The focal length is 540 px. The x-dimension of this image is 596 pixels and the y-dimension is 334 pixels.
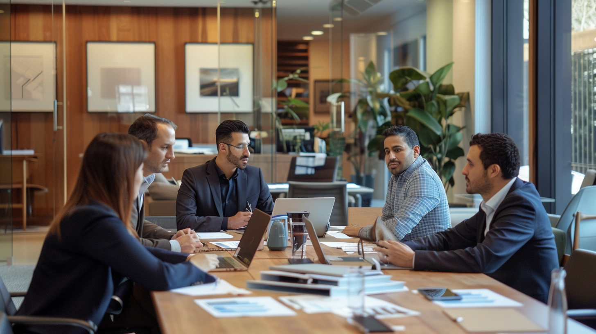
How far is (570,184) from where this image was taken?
16.1ft

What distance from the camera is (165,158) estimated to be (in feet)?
9.92

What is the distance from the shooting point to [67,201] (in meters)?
1.84

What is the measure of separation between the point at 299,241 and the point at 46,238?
1044mm

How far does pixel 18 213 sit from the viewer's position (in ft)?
22.1

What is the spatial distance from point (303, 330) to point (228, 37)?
5.73 metres

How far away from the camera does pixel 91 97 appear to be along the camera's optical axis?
843 centimetres

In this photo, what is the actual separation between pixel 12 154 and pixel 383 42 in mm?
5030

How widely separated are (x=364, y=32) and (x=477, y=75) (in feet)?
8.99

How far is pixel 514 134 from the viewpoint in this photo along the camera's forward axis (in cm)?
592

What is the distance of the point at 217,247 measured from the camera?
2578 millimetres

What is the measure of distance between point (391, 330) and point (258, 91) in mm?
5607

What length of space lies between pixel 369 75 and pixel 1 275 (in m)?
4.87

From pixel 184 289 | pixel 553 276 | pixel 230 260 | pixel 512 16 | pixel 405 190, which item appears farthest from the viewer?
pixel 512 16

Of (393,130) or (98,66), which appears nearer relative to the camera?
(393,130)

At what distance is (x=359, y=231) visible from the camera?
9.75 feet

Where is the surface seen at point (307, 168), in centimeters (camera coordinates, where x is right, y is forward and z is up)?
(10, 558, -1)

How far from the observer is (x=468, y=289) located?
5.83ft

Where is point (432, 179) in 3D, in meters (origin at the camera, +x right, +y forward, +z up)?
(0.71, 2.87, -0.07)

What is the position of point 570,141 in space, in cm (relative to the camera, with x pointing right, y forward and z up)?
(242, 483, 23)

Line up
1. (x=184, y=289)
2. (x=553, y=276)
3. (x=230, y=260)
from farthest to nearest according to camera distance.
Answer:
(x=230, y=260) → (x=184, y=289) → (x=553, y=276)

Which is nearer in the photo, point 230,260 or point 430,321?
point 430,321

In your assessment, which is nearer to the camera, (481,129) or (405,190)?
(405,190)
